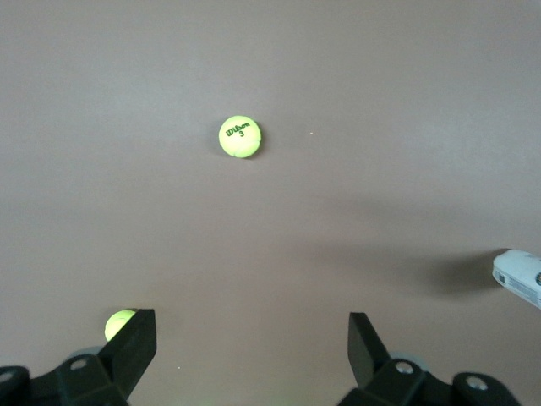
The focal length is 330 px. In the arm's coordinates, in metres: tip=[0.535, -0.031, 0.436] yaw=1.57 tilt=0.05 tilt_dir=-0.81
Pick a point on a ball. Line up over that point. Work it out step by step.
Ball: at (240, 135)
Where the gripper would land: (276, 210)
Offset right in the image ≈ -0.053 m
Offset up in the image ≈ 0.130 m
Image right, in the arm's axes = (cos(yaw), sin(yaw)) = (cos(1.57), sin(1.57)) = (0.001, 1.000)
Image up, in the arm's axes = (-sin(yaw), cos(yaw)) = (-1.000, 0.001)
Move = offset right × image right + offset up × image up = -0.053 × (0.001, 1.000) + 0.130 × (-1.000, 0.001) = (-0.130, -0.053) m
Target = tip + move = (0.535, -0.031) + (-0.130, -0.053) = (0.405, -0.084) m
Length of the move = √((-0.130)² + (-0.053)²) = 0.140 m
Already lined up (within 0.02 m)? 0.140 ≥ 0.02, so no
